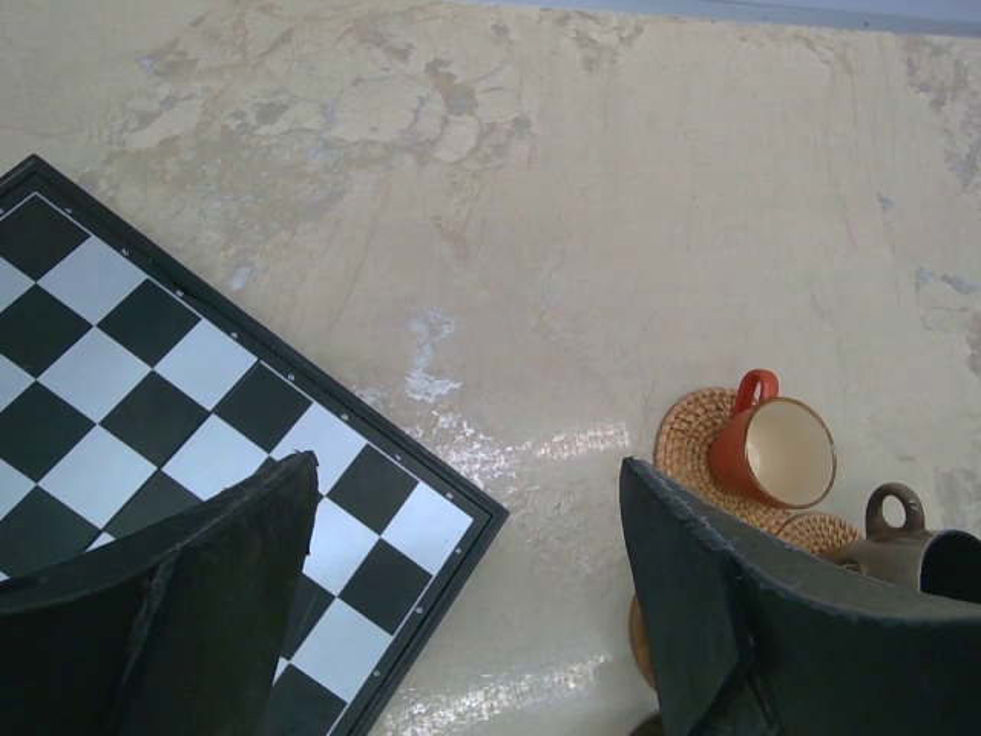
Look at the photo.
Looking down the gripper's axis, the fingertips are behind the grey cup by 6cm.
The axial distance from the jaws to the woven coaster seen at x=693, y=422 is 16cm.
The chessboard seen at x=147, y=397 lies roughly 22cm from the fingertips.
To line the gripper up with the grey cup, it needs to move 26cm right.
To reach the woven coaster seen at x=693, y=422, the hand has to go right.
